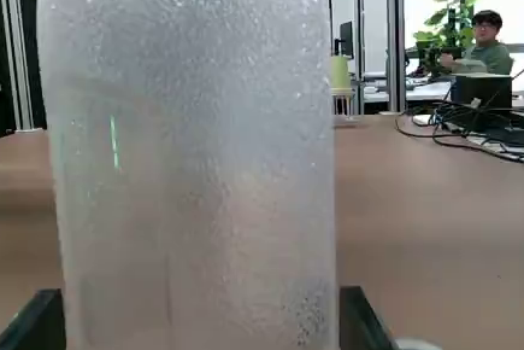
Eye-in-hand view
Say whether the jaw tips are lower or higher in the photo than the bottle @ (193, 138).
Lower
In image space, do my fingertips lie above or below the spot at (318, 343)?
Above
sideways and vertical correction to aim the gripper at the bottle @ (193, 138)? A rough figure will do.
Left by 0 centimeters; up by 6 centimeters
